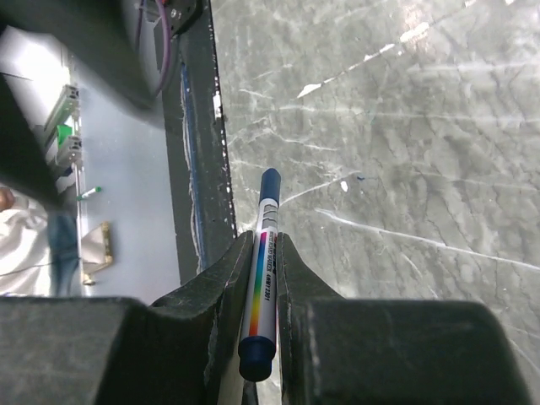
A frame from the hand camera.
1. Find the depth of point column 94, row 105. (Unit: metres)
The depth is 0.661 metres.
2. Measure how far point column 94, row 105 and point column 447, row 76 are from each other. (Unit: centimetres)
Roughly 67.1 centimetres.
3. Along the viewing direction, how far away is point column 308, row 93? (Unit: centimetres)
I'd say 27.2 centimetres.
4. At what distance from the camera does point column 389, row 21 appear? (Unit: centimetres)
22.2 centimetres.
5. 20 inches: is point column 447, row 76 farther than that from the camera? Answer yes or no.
No
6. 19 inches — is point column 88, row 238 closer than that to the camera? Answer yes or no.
No
